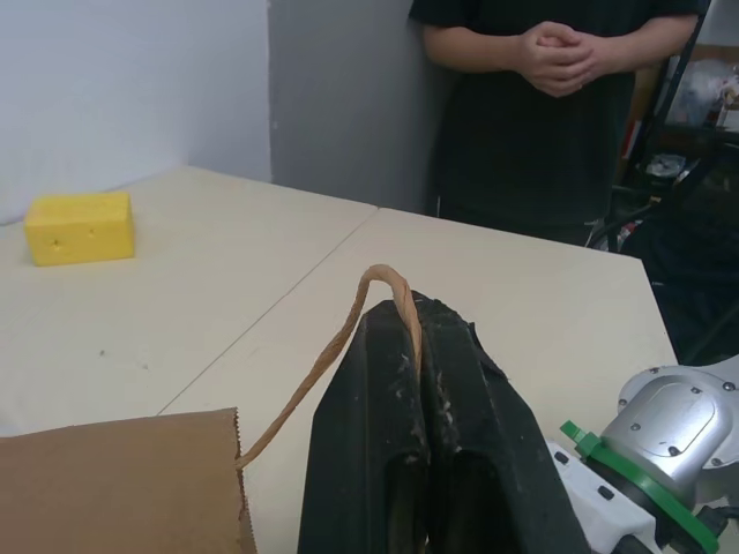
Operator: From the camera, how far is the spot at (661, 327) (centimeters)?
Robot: 49.8
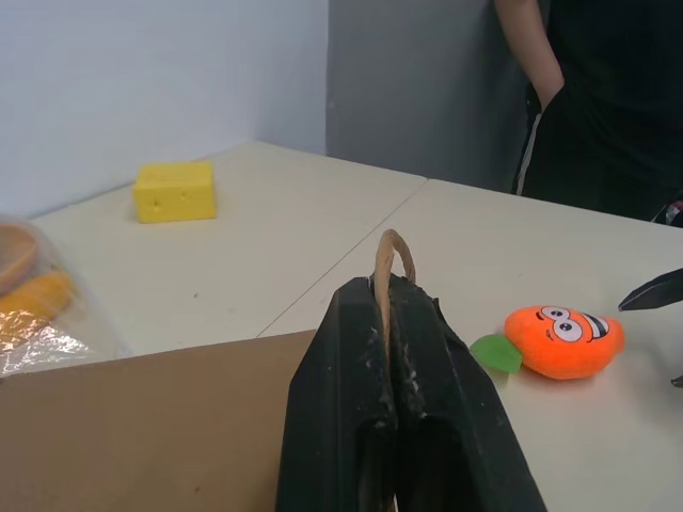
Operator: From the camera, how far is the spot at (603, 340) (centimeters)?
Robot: 31.0
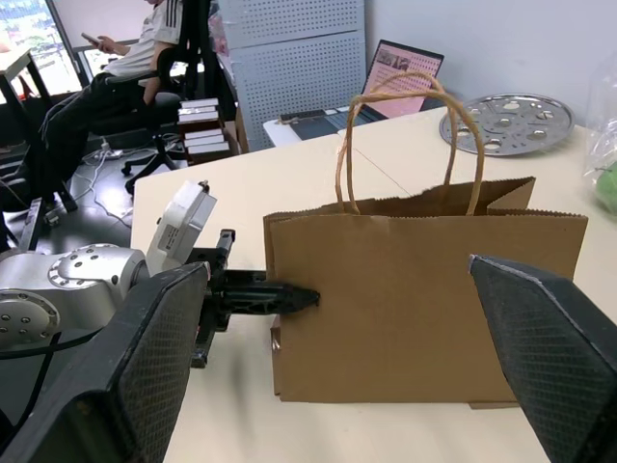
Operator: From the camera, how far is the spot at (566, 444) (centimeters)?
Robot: 6.7
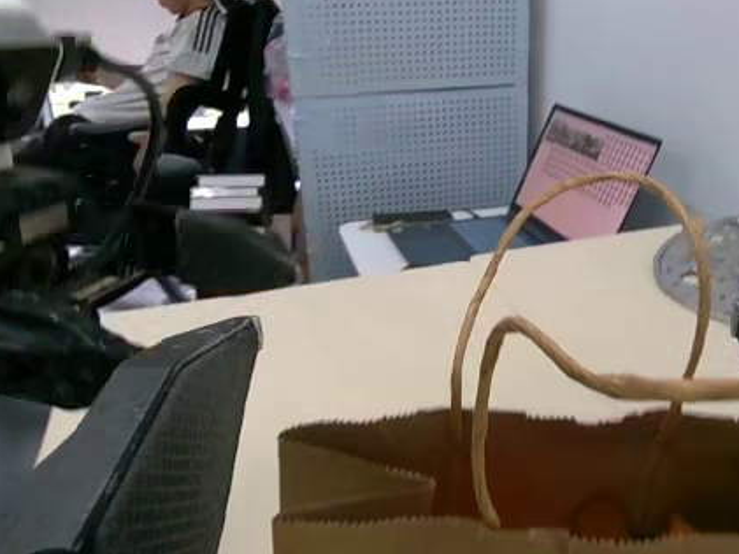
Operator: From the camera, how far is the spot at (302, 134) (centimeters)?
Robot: 121.8
